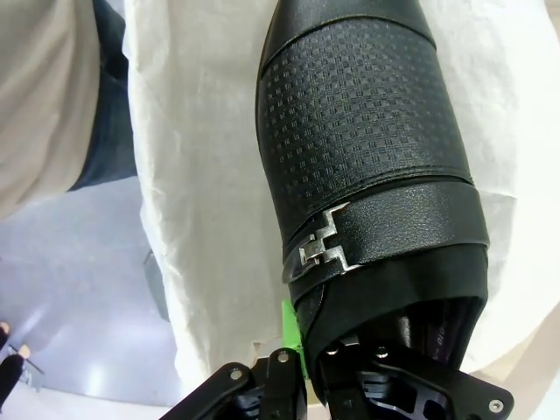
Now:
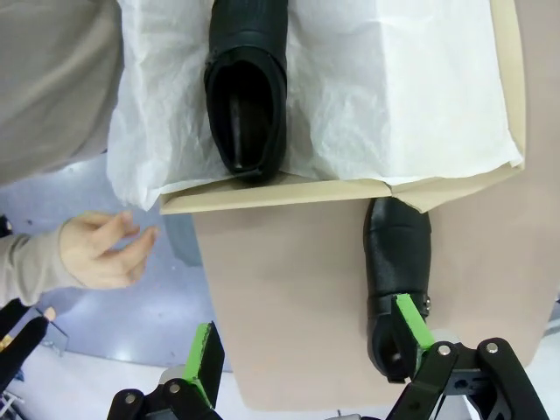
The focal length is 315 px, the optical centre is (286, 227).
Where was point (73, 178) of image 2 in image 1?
[41, 214]
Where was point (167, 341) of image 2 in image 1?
[148, 381]
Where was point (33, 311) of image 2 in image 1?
[8, 348]
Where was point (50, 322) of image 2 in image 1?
[25, 359]
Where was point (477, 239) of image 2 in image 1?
hidden
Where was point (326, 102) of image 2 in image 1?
hidden
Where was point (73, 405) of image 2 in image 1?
out of view
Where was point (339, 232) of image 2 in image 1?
hidden
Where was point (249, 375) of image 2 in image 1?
out of view
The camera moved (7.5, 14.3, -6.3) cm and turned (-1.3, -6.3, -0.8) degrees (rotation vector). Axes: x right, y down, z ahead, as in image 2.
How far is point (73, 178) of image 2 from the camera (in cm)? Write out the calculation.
Same point in image 1: (41, 214)
Lens distortion: too large to triangulate
Estimated depth: about 129.3 cm
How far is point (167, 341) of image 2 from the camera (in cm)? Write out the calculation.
Same point in image 1: (148, 381)
Lens distortion: too large to triangulate
Estimated depth: about 159.4 cm
